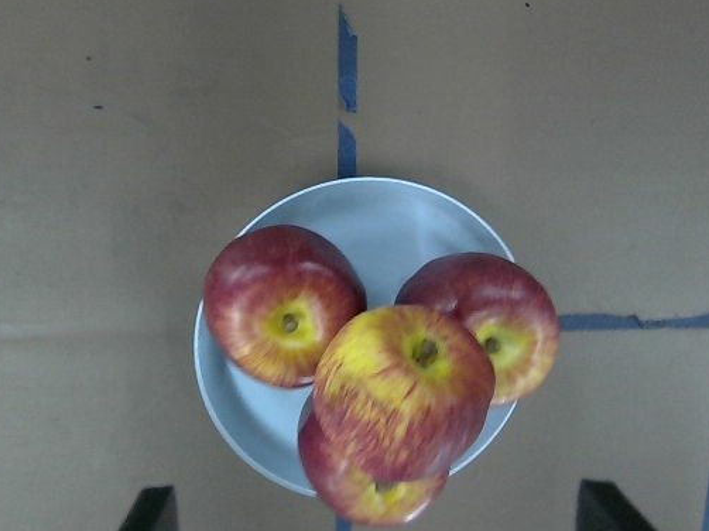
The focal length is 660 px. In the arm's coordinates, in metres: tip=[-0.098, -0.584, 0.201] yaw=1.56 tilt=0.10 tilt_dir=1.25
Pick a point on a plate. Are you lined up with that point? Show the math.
Plate: at (393, 215)
Spot straight below the gripper: (334, 385)
Error right in the picture ≈ 0.043 m
Error up in the picture ≈ 0.057 m
Picture right, in the arm's axes = (cos(yaw), sin(yaw)) = (cos(1.56), sin(1.56)) = (0.011, 1.000)
Picture up, in the arm's axes = (-sin(yaw), cos(yaw)) = (-1.000, 0.011)
Move = error right × picture right + error up × picture up = 0.043 × (0.011, 1.000) + 0.057 × (-1.000, 0.011) = (-0.057, 0.044) m
Target = tip + move = (-0.098, -0.584) + (-0.057, 0.044) = (-0.155, -0.540) m
Distance to move = √((-0.057)² + 0.044²) = 0.072 m
Lined up (within 0.02 m)? 0.072 ≥ 0.02, so no
